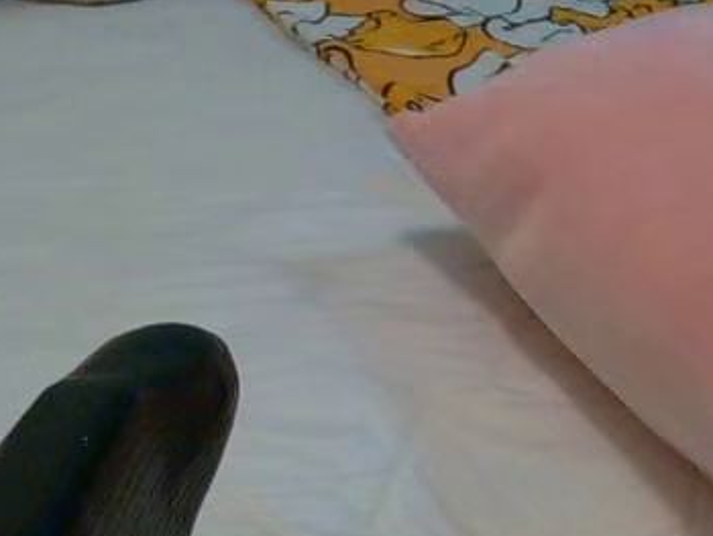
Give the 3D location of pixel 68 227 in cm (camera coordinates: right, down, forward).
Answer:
(-18.4, -2.6, 54.8)

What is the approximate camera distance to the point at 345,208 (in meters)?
0.561

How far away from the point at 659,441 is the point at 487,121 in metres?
0.177

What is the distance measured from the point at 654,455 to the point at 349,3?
74.2 cm

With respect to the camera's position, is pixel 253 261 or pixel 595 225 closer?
pixel 595 225

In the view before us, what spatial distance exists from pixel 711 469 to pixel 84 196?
0.448 m

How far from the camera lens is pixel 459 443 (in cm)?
36.6

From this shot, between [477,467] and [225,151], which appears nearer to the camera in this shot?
[477,467]

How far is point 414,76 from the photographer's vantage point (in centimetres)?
76.9

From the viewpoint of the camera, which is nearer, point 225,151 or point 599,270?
point 599,270

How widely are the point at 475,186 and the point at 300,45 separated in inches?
19.55

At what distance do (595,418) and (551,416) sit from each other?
0.069ft

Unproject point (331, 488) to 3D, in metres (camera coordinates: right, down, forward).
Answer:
(-0.010, 0.092, 0.345)

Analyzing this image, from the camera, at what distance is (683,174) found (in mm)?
322

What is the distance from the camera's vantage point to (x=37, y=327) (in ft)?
1.488

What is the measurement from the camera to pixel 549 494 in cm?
34.0

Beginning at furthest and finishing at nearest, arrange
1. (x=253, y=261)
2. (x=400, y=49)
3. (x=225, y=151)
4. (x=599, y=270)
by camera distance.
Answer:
(x=400, y=49)
(x=225, y=151)
(x=253, y=261)
(x=599, y=270)

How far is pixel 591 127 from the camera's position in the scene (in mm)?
368

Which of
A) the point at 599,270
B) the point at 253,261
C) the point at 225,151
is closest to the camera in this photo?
the point at 599,270

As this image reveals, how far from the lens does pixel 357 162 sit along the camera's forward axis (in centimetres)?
62.9

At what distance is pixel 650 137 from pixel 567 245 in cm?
5.8

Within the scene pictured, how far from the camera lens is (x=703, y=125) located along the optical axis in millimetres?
332

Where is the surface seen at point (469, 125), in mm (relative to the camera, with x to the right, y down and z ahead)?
(59, -73, 428)
